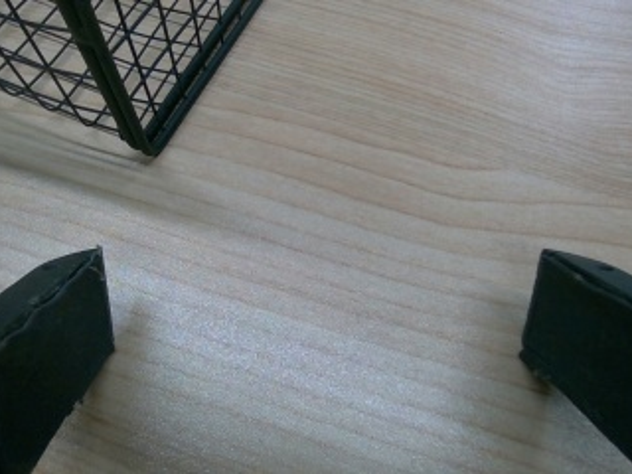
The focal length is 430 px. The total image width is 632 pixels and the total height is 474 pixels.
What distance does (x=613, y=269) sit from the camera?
0.076 metres

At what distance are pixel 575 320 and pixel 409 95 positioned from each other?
0.263 feet

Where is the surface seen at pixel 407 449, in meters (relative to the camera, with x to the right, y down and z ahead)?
(0.018, 0.042, 0.087)

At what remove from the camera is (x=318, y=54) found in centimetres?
13.6

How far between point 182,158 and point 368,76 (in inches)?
2.45

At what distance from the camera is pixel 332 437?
8.6 cm

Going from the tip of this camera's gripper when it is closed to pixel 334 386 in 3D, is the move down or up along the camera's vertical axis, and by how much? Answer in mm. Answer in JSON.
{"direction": "down", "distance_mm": 25}

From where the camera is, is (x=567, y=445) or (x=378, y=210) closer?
(x=567, y=445)

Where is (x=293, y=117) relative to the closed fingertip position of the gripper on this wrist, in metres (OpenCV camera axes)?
(-0.006, -0.041, 0.011)

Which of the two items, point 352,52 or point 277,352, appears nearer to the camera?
point 277,352

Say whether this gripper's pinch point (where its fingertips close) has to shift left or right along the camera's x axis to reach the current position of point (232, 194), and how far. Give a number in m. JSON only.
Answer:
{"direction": "left", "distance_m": 0.021}

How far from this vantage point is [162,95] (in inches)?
4.88

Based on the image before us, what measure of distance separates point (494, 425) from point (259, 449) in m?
0.048

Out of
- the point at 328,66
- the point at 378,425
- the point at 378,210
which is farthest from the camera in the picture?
the point at 328,66

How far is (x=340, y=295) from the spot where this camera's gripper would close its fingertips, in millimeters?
16

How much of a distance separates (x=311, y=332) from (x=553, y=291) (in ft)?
0.156

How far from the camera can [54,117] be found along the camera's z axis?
0.387 ft

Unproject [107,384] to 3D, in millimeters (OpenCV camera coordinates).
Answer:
(-44, 31, 87)

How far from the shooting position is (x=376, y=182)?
11.5cm

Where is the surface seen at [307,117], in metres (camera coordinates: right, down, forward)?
(-0.003, -0.034, 0.124)

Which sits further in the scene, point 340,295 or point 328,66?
point 328,66

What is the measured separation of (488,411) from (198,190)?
8.4 cm

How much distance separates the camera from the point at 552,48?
144 millimetres

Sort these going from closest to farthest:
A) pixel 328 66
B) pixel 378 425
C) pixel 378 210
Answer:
pixel 378 425, pixel 378 210, pixel 328 66

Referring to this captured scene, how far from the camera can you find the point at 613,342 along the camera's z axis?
0.228ft

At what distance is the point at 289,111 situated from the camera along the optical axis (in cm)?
12.5

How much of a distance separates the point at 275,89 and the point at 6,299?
0.306 feet
